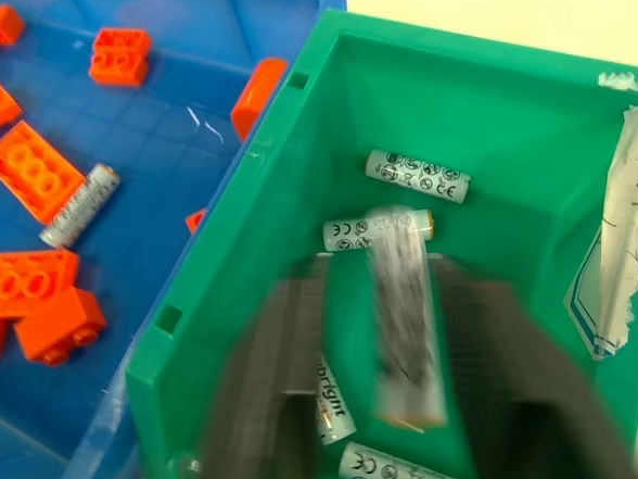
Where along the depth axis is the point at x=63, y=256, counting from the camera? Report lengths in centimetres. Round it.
21 cm.

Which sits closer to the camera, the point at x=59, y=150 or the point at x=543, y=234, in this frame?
The point at x=543, y=234.

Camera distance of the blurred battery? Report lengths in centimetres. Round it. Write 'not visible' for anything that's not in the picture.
11 cm.

